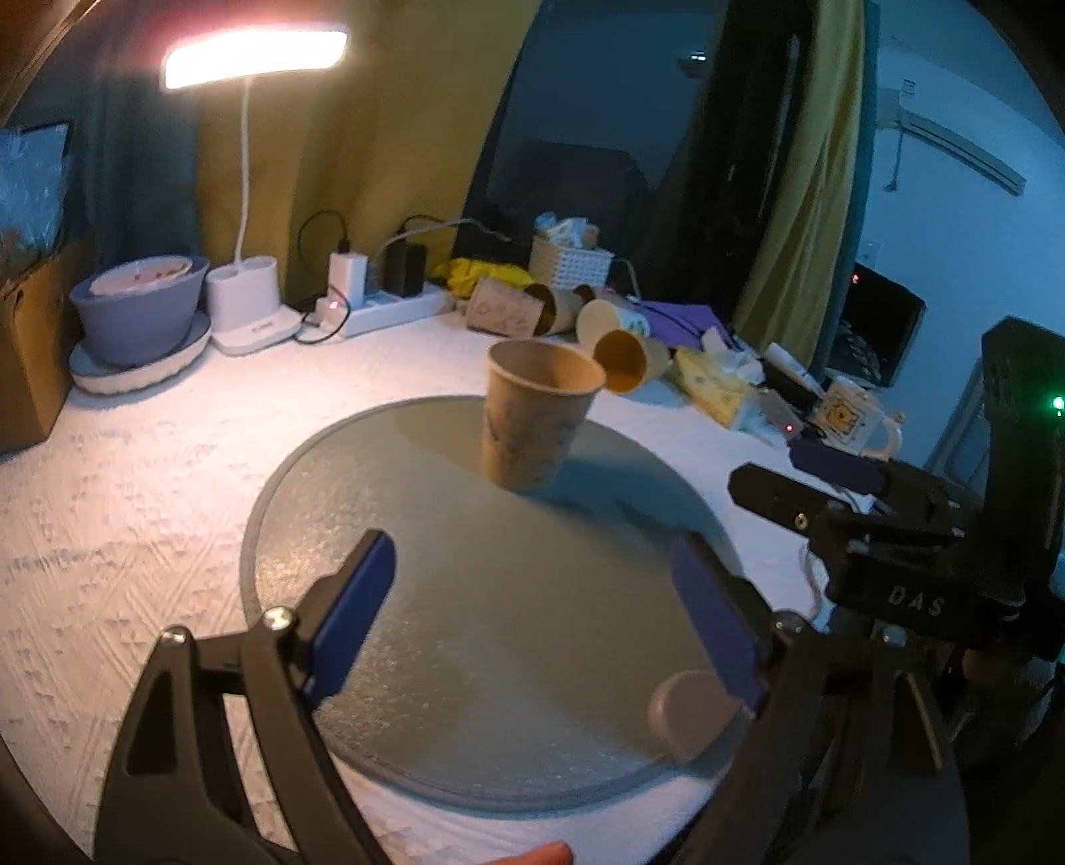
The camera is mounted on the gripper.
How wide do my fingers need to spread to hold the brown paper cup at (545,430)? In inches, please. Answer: Approx. 2.3 in
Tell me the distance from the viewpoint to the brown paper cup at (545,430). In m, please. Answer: Approx. 0.237 m
